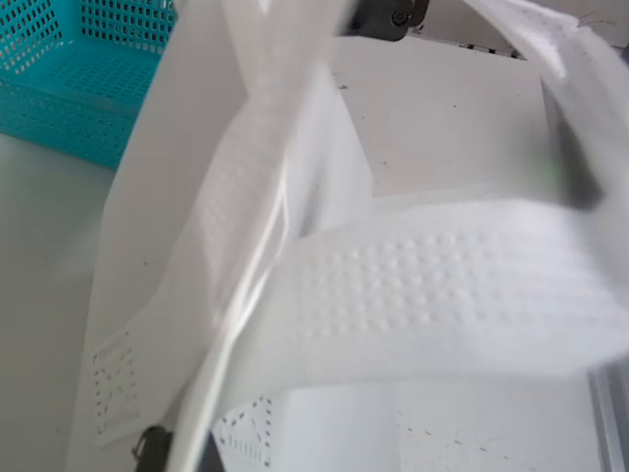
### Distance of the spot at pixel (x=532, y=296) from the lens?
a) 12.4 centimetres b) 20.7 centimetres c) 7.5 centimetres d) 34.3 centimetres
c)

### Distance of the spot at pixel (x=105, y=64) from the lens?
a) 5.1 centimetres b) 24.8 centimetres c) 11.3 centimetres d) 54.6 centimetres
d)

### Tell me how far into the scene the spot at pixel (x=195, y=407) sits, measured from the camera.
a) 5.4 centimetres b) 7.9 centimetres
b)

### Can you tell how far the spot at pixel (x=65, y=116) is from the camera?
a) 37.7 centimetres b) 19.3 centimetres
a)

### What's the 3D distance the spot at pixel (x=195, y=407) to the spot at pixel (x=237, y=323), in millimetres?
15 millimetres.

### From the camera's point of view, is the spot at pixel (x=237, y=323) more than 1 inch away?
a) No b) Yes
b)

